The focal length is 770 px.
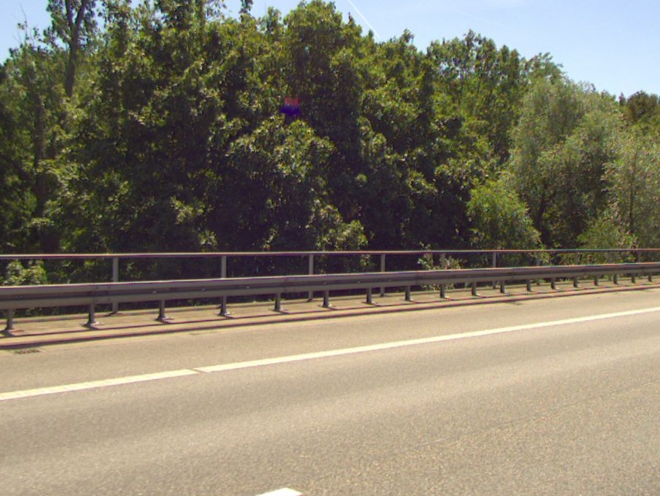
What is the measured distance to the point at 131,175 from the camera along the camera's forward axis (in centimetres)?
1976

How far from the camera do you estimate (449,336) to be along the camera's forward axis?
463 inches

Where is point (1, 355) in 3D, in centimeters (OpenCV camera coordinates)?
(-410, 129, 930)

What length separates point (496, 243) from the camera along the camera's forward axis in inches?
1029

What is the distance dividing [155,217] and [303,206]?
435 cm

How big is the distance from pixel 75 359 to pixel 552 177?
1611 inches

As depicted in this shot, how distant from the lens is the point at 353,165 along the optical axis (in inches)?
998

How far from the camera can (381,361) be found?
9.43 meters

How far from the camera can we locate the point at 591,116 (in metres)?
47.0

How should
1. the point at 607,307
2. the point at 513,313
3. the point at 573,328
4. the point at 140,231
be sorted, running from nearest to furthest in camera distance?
the point at 573,328 < the point at 513,313 < the point at 607,307 < the point at 140,231

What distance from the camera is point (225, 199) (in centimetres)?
2070

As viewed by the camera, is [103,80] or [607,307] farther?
[103,80]

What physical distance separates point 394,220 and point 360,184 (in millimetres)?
1704

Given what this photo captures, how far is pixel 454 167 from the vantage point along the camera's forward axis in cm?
2593

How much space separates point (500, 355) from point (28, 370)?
228 inches

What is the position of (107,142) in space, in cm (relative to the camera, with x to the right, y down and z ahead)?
(-574, -260, 1947)

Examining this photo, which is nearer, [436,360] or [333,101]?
[436,360]

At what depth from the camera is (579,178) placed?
48725mm

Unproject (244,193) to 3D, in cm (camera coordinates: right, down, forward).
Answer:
(-235, -143, 2073)

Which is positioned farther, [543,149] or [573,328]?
[543,149]

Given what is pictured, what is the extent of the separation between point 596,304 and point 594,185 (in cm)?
2883

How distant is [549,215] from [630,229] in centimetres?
1910

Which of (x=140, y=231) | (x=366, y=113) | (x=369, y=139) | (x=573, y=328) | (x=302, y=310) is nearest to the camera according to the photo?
(x=573, y=328)
